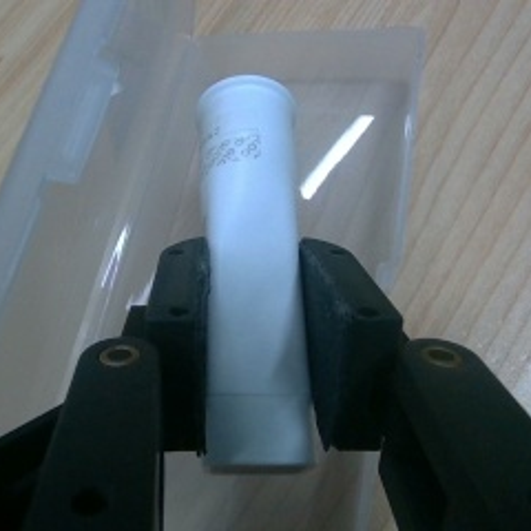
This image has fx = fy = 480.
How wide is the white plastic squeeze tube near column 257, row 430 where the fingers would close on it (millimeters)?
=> about 18 millimeters
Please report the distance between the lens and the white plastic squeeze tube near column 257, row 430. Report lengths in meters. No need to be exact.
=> about 0.09 meters
